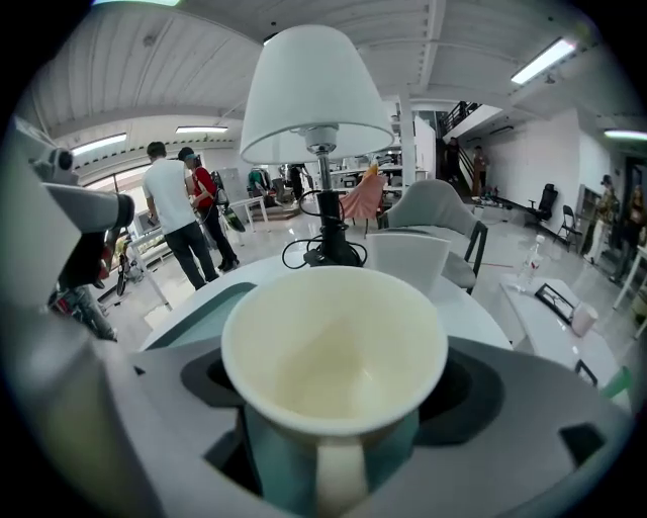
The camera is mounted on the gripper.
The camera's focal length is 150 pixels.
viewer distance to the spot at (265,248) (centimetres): 233.9
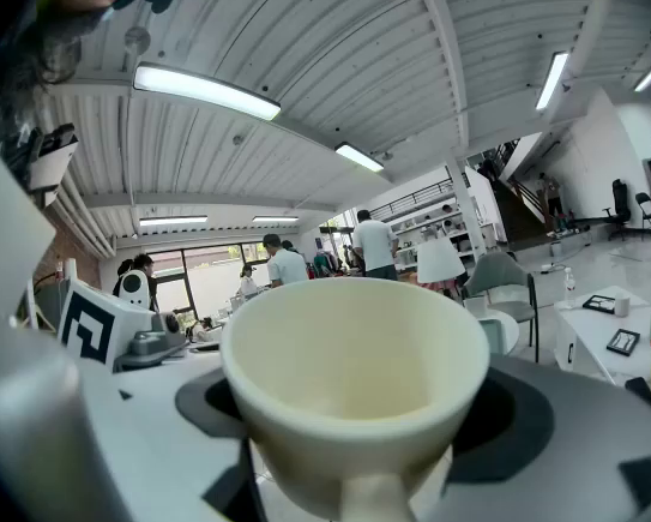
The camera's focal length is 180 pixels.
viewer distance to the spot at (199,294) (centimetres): 416.4
